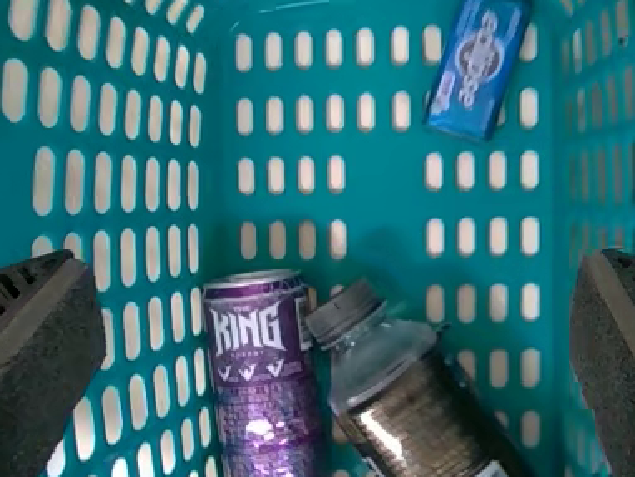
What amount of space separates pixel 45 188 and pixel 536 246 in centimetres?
25.0

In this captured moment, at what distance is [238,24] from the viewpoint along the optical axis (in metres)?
0.38

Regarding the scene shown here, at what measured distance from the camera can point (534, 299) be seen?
1.186 ft

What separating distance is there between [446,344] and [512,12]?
7.44 inches

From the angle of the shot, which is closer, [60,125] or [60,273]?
[60,273]

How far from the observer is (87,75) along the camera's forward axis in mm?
278

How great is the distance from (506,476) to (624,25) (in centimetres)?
21.2

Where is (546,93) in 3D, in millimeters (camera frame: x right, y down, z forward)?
(129, -81, 352)

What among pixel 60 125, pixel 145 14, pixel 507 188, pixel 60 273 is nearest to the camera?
pixel 60 273

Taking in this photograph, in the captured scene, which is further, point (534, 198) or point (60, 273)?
point (534, 198)

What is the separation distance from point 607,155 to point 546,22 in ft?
0.36

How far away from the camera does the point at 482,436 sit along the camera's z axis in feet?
1.02

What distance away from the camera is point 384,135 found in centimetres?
37.2

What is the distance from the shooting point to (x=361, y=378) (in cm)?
31.8

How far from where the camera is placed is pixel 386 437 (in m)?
0.31

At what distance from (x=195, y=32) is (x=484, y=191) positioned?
0.18 meters

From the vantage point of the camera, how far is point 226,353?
339 mm

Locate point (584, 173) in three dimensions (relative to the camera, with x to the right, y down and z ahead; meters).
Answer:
(0.130, -0.031, 0.303)

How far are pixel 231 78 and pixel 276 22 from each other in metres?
0.04

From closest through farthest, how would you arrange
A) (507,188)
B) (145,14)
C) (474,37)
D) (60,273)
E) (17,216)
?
(60,273), (17,216), (145,14), (474,37), (507,188)

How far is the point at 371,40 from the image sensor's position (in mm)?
371

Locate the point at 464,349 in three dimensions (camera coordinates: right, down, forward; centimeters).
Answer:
(8.5, 6.4, 37.1)

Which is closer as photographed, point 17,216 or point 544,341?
point 17,216
